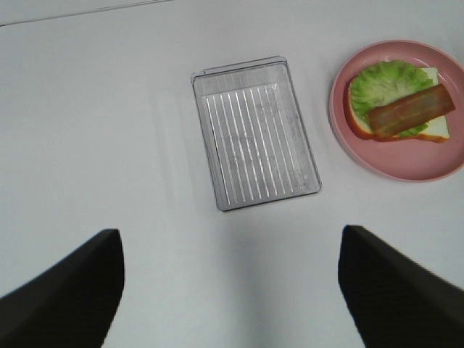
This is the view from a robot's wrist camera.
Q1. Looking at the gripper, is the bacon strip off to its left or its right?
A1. right

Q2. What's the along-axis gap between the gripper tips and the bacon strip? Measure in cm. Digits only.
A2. 37.3

